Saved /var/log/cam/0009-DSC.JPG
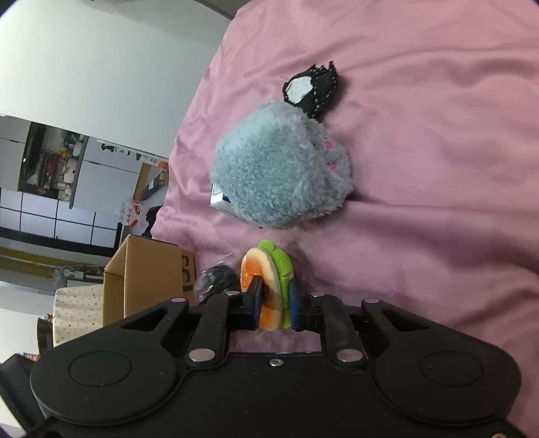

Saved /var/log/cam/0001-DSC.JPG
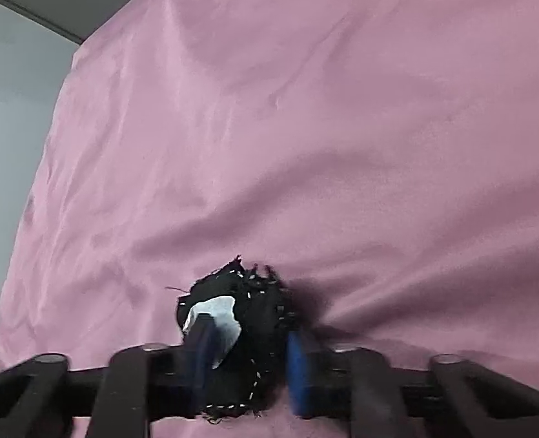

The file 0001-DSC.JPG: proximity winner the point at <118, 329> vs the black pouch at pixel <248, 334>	black pouch at pixel <248, 334>
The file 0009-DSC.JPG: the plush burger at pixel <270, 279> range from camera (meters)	0.134
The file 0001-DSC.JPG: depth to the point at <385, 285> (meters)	0.126
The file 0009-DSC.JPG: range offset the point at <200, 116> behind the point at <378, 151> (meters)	0.223
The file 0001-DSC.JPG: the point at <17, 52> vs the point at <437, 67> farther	point at <17, 52>
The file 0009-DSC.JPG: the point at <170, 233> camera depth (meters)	0.369
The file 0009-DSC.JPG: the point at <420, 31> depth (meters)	0.117
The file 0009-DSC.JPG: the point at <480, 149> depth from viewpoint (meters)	0.088
